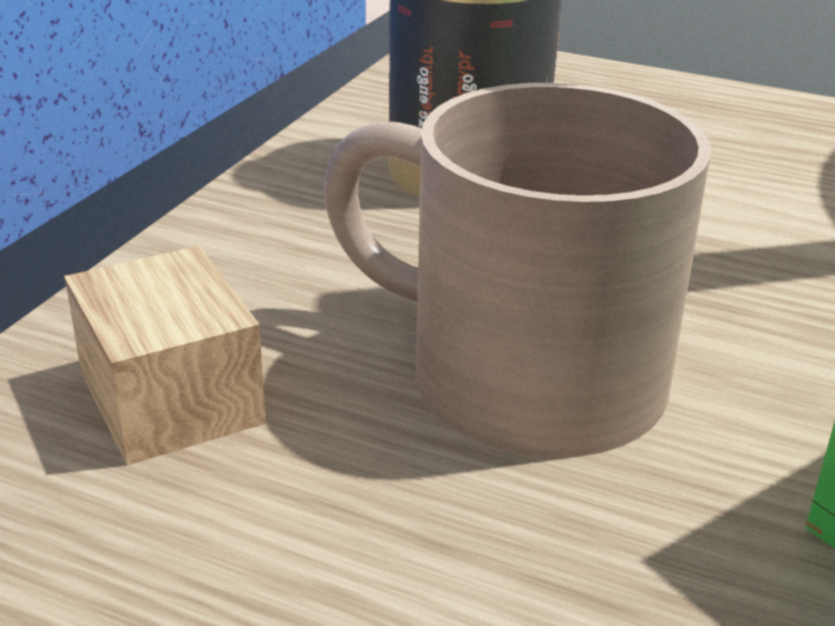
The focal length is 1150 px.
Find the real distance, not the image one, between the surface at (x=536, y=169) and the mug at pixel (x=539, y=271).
70mm
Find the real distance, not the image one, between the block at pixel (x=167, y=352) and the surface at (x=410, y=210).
155mm
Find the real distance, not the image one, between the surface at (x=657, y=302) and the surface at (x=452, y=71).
145mm
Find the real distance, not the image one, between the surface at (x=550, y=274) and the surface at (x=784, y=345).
113mm
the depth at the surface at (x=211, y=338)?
292mm
